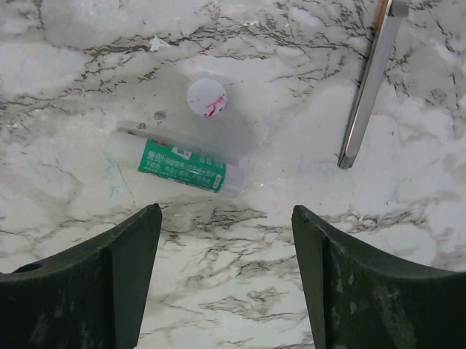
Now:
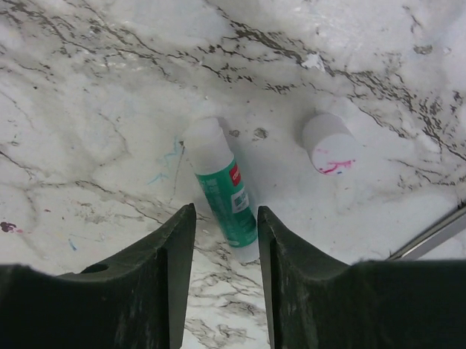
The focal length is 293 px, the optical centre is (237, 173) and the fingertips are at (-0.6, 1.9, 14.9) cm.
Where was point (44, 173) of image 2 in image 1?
[34, 230]
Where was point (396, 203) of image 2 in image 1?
[305, 112]
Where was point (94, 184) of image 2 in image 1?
[73, 220]
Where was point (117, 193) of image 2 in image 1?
[93, 218]
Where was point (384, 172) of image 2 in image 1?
[274, 92]
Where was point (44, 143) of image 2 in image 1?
[21, 207]
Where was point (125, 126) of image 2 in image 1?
[65, 164]
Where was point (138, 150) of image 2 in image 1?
[85, 177]
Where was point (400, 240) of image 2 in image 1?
[336, 140]
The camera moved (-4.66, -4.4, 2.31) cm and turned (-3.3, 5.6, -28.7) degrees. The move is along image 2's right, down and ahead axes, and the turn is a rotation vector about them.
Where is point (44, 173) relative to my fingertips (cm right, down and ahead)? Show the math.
Same point in image 1: (34, 230)
Lens distortion: small
Corrected for the turn = (34, 230) rotated by (3.3, -5.6, 28.7) degrees = (-9, 97)
Shift in y = 97 - 173 = -76 px
Pixels from centre = 97 - 173 = -76 px
Depth = (focal length × move down - pixels from centre × move ahead) / shift = (293 × (-4.4) - (-76) × 2.31) / (-76) = (-1289.2 - (-175.56)) / (-76) = -1113.64 / (-76) = 14.7 cm
Right of the camera ≈ -9.9 cm
Down from the camera ≈ 0.0 cm
From the fingertips = (right, down, depth) - fingertips = (-9.9, 0.0, 14.7) - (-0.6, 1.9, 14.9) = (-9.3, -1.9, -0.2) cm
Between the fingers? no
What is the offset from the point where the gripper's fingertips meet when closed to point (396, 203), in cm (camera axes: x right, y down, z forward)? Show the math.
Same point in image 1: (305, 112)
Lens distortion: small
Corrected for the turn = (305, 112) rotated by (3.3, -5.6, 28.7) degrees = (302, 129)
Shift in x = 302 - 396 = -94 px
Pixels from centre = 302 - 237 = 65 px
Depth = (focal length × move right - pixels from centre × move ahead) / shift = (293 × (-4.66) - 65 × 2.31) / (-94) = (-1365.38 - 150.15) / (-94) = -1515.53 / (-94) = 16.1 cm
Right of the camera = (x - centre x) × depth / focal length = (396 - 237) × 16.1 / 293 = 8.7 cm
Down from the camera = (y - centre y) × depth / focal length = (203 - 173) × 16.1 / 293 = 1.6 cm
From the fingertips = (right, down, depth) - fingertips = (8.7, 1.6, 16.1) - (-0.6, 1.9, 14.9) = (9.3, -0.3, 1.2) cm
Between the fingers? no
